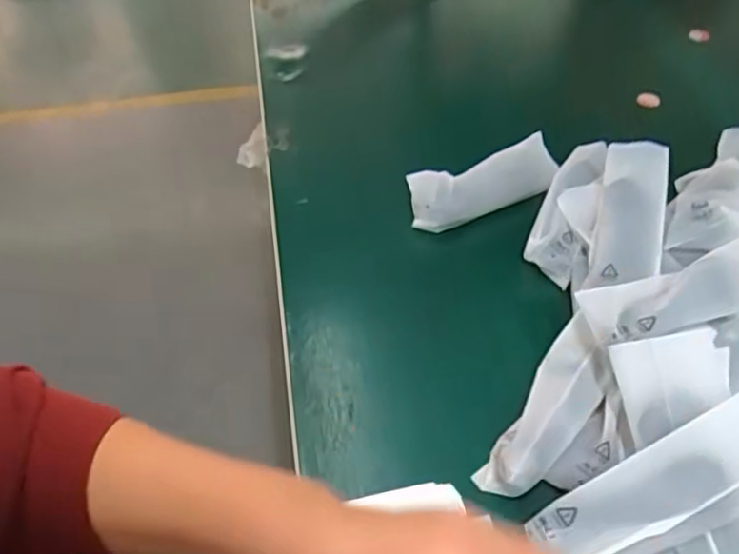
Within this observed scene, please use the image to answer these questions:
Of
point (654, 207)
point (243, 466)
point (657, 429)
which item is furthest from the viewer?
point (654, 207)

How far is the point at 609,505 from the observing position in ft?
1.177

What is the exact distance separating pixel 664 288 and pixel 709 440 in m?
0.119

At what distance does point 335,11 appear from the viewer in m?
0.855

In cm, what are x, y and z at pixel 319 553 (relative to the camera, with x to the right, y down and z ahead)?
(-2.1, 11.7, 27.6)

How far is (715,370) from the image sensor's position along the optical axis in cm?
38.3

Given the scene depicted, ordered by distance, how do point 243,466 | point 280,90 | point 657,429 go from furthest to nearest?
point 280,90, point 657,429, point 243,466

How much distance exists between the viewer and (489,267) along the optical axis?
599mm

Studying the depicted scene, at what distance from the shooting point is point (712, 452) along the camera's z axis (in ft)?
1.147

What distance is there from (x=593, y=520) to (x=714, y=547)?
64 millimetres

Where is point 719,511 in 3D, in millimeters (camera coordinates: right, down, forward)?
(187, 126, 348)

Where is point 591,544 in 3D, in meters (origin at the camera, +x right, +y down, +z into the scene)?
(0.117, 0.141, 0.343)

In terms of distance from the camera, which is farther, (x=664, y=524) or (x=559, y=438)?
(x=559, y=438)

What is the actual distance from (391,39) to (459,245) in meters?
0.440

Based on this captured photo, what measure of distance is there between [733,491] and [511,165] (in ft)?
1.029

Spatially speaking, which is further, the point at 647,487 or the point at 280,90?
the point at 280,90

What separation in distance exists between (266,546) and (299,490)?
1.24 inches

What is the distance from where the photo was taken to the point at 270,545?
28.5cm

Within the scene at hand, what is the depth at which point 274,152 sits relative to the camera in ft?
2.083

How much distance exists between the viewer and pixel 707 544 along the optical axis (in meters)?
0.351

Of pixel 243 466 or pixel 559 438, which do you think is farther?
pixel 559 438

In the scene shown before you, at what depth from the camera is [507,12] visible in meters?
1.030

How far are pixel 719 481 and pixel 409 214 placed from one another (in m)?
0.320
